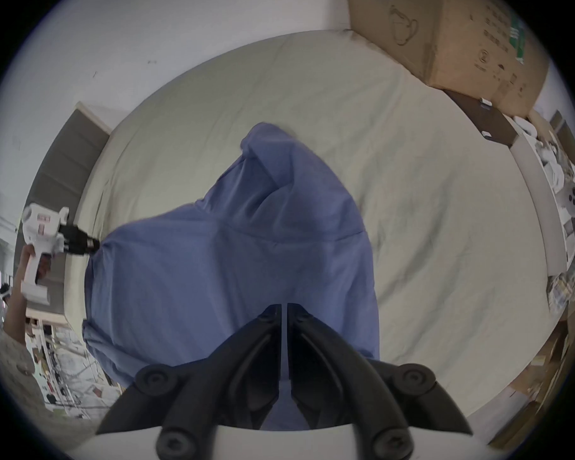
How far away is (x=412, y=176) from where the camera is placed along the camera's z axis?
17.6cm

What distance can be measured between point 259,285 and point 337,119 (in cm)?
24.5

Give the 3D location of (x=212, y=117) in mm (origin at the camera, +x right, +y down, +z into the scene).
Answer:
(-147, -226, 292)

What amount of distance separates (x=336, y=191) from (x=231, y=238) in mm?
127

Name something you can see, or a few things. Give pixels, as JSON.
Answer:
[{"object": "cardboard box", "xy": [455, 38]}]

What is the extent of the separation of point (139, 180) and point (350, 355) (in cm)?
44.8

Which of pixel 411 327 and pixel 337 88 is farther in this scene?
pixel 337 88

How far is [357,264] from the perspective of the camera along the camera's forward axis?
0.533 ft

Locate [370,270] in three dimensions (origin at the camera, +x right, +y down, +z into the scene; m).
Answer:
(0.080, 0.038, 0.159)

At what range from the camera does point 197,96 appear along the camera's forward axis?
35.7 centimetres

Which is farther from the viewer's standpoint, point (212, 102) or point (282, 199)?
point (212, 102)

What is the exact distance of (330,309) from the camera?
15.6 centimetres

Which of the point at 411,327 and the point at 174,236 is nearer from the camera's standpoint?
the point at 411,327

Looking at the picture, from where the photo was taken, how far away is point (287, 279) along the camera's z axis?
0.578 feet

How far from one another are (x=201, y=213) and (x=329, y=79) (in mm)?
339

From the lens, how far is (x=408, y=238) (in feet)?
0.52

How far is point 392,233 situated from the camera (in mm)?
165

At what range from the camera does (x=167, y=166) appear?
27.6cm
